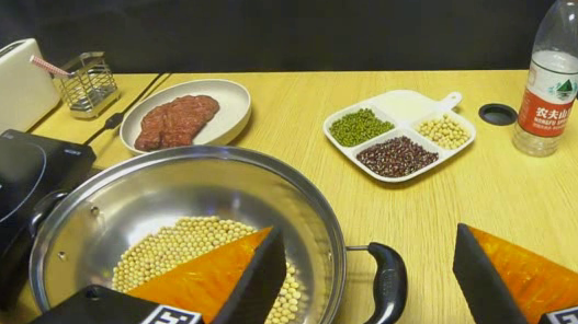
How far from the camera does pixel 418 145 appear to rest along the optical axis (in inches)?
15.39

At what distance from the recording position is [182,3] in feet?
2.03

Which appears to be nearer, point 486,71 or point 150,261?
point 150,261

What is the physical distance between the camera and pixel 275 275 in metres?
0.14

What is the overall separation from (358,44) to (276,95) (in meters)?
0.18

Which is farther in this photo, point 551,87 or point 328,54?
point 328,54

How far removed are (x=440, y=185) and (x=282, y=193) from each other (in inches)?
6.61

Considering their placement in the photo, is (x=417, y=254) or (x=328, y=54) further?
(x=328, y=54)

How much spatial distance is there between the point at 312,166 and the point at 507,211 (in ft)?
0.73

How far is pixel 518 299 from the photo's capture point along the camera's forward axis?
0.279ft

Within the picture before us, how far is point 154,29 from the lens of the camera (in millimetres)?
679

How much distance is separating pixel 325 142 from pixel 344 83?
176mm

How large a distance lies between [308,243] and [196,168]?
0.468 ft

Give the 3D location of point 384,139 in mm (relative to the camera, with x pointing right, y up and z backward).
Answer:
(112, 29, -406)

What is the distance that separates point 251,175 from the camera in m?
0.33

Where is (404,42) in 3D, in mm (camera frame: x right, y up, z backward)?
(196, 234, -552)

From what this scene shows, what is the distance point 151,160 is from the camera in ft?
1.14

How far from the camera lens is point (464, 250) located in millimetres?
128

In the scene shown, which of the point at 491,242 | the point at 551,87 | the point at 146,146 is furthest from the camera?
the point at 146,146

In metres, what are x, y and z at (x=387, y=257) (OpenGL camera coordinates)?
(0.064, -0.078, -0.232)

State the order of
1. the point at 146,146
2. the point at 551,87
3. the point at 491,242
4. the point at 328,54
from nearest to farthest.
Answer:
1. the point at 491,242
2. the point at 551,87
3. the point at 146,146
4. the point at 328,54

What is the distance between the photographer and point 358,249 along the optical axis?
27.9cm

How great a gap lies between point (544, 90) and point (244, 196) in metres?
0.32
